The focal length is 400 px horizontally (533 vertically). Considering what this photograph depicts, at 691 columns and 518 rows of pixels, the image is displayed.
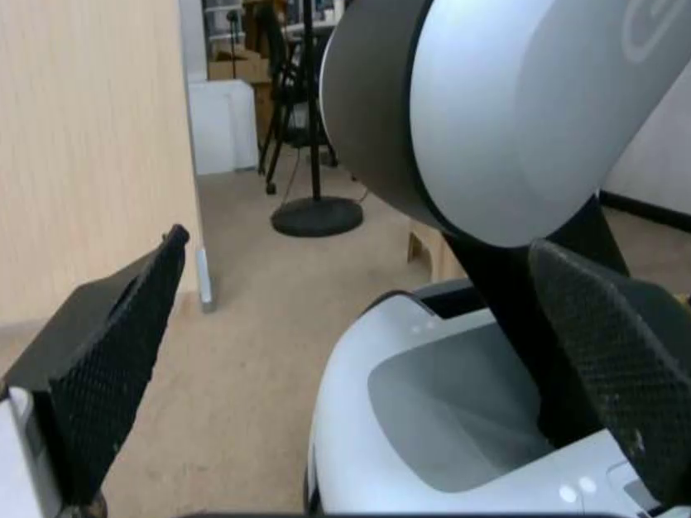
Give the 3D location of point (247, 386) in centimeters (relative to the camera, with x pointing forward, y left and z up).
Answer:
(84.0, 20.6, -20.1)

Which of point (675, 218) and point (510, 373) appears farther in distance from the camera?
point (675, 218)

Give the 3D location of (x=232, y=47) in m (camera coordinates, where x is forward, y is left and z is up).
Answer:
(3.458, 0.994, 1.390)

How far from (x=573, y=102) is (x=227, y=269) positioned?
1.274 metres

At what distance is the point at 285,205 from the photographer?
6.054ft

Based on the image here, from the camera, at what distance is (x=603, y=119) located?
206mm

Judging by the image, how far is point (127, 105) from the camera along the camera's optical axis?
40.96 inches

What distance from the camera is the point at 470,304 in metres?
0.612

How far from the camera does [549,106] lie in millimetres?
194

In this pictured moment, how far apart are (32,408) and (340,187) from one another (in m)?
2.205

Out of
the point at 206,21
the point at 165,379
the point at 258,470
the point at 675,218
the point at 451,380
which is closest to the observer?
the point at 451,380

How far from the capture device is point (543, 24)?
189mm

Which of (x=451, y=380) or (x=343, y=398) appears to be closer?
(x=343, y=398)

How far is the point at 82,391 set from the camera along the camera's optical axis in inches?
2.89

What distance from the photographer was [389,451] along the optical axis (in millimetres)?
357

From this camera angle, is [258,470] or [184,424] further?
[184,424]

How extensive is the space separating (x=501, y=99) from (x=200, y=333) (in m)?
0.960

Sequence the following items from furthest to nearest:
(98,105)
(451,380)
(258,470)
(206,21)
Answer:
(206,21) → (98,105) → (258,470) → (451,380)

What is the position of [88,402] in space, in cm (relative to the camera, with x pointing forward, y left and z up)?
(7.5, 5.0, -2.1)

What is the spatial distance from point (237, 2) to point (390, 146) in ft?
13.139

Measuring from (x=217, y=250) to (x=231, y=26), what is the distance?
268.8 cm

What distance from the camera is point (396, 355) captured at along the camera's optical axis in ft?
1.519

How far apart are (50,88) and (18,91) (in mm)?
69
